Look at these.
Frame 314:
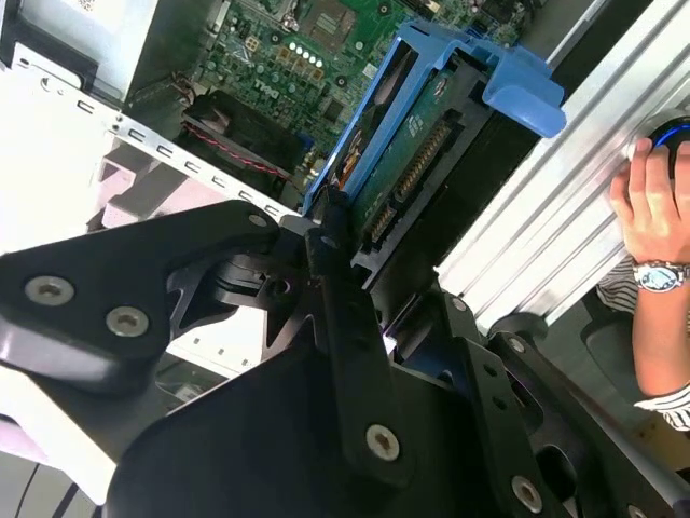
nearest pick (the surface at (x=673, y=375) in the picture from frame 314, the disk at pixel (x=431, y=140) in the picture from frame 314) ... The disk at pixel (x=431, y=140) in the picture from frame 314
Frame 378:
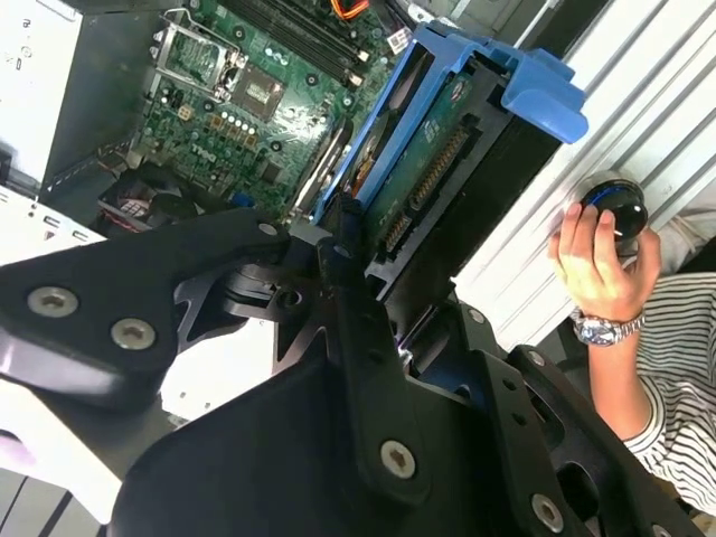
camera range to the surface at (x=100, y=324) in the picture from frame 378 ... 6.6 centimeters
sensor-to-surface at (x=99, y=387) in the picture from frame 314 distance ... 6.4 centimeters
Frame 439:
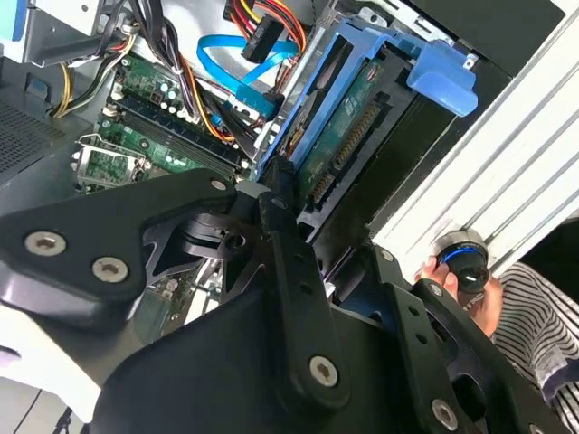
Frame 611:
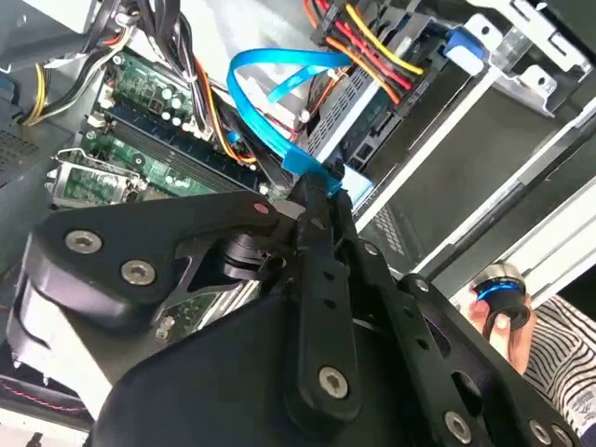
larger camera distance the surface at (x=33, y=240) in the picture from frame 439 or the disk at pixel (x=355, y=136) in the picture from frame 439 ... The disk at pixel (x=355, y=136) in the picture from frame 439
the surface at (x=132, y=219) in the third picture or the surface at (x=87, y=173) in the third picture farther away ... The surface at (x=87, y=173) in the third picture
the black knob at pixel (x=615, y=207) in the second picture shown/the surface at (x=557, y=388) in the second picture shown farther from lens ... The black knob at pixel (x=615, y=207) in the second picture shown
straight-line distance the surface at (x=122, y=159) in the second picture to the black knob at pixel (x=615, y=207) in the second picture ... 47.7 centimeters
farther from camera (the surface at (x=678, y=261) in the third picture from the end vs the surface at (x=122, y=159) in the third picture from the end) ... The surface at (x=678, y=261) in the third picture from the end
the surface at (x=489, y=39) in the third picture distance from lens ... 18.7 centimeters
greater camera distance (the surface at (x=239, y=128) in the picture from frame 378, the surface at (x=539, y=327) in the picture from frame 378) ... The surface at (x=539, y=327) in the picture from frame 378
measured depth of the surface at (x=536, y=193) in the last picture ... 17.2 centimeters
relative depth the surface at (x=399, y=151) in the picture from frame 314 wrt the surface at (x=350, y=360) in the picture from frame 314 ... 5.5 centimeters
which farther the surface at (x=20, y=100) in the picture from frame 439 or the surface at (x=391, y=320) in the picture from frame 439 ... The surface at (x=20, y=100) in the picture from frame 439
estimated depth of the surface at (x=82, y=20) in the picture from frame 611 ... 14.1 centimeters
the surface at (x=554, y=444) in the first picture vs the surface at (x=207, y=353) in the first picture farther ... The surface at (x=207, y=353) in the first picture
